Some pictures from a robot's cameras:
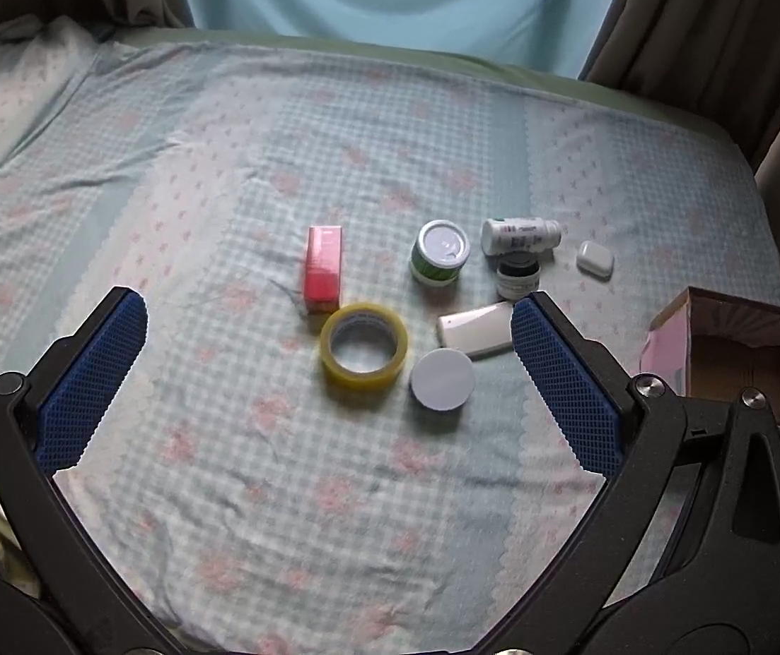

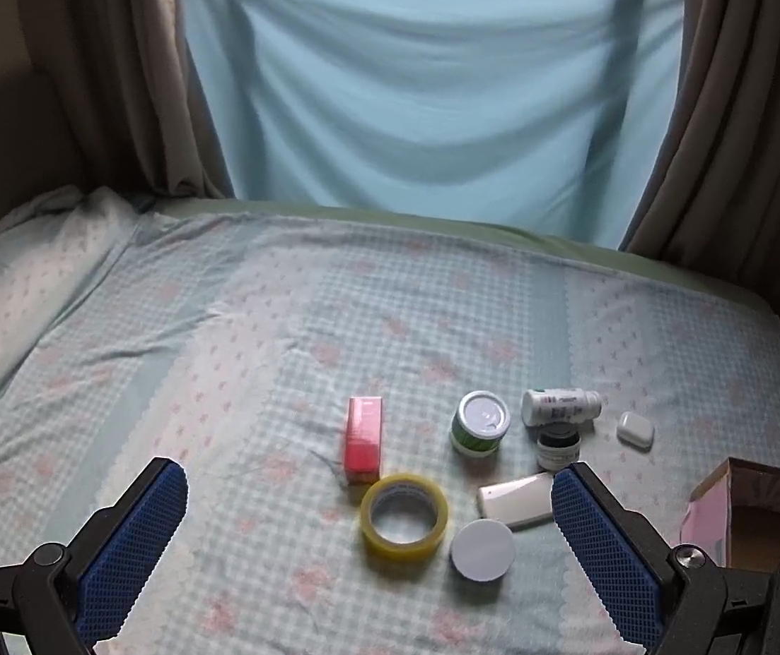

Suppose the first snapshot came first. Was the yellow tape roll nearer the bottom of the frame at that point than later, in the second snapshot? no
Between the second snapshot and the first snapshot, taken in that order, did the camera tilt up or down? down
